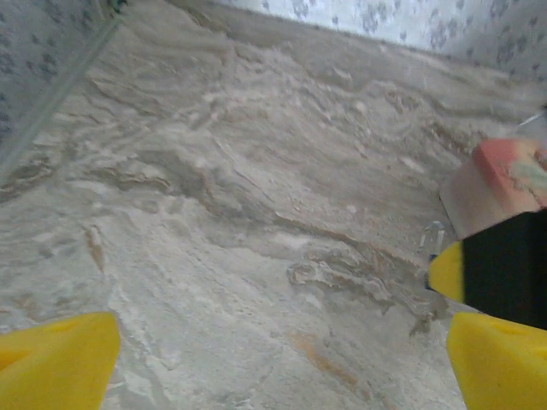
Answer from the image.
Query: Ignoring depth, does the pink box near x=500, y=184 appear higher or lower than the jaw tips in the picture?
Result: The pink box near x=500, y=184 is higher in the picture.
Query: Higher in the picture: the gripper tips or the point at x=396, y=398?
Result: The gripper tips are higher in the picture.
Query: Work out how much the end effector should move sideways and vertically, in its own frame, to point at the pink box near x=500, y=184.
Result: You'd move 20.6 cm to the right and 4.5 cm down.
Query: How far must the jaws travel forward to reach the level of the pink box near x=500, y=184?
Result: 22.4 cm or so.
